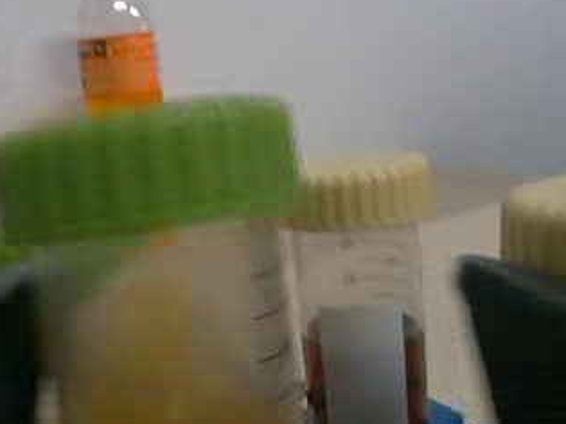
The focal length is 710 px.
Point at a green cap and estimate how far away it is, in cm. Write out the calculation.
Location: (211, 159)
Endpoints: (137, 112), (152, 231)
Apparent size = sqrt((152 - 137)**2 + (231 - 112)**2) = 120 px
Physical size ~ 1.3 cm
Distance from the camera = focal length * physical size / apparent size = 710 * 1.3 / 120 = 7.7 cm
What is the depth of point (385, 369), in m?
0.154
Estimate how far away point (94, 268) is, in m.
0.082
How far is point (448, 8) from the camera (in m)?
0.855
